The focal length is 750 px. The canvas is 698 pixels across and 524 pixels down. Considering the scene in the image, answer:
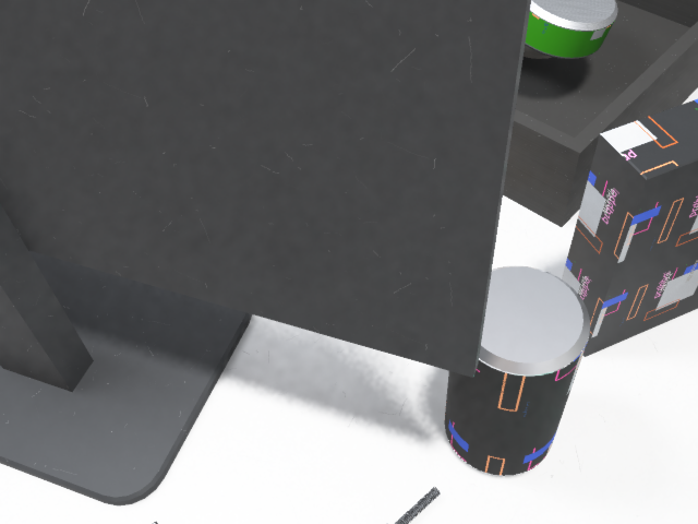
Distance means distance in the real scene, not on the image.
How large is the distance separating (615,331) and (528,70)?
0.296 meters

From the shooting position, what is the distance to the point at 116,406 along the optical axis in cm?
47.6

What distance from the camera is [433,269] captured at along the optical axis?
0.981 feet

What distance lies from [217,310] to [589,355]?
25.1 centimetres

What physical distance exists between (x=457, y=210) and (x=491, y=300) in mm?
117

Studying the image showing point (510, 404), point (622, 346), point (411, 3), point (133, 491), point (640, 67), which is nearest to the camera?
point (411, 3)

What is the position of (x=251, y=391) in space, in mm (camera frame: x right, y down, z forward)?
(-64, 84, 489)

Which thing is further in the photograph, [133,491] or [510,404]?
[133,491]

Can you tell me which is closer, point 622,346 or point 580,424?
point 580,424

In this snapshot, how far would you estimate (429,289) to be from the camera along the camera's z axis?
0.310m

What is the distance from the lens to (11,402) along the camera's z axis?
48.2 centimetres

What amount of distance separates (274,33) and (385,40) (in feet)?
0.123

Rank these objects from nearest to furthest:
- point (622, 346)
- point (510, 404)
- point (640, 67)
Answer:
point (510, 404)
point (622, 346)
point (640, 67)

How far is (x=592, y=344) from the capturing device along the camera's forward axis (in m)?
0.481

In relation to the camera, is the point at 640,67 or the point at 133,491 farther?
the point at 640,67

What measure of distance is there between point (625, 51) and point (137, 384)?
0.519 metres

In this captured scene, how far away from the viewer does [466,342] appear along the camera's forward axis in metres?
0.329

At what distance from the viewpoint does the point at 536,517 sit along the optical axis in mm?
427

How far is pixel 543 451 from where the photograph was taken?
1.411 feet

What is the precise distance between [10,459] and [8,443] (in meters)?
0.011

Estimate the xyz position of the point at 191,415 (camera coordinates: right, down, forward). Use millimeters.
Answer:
(-99, 96, 470)

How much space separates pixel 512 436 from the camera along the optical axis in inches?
15.74

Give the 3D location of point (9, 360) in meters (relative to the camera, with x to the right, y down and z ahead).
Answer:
(-0.218, 0.063, 0.483)
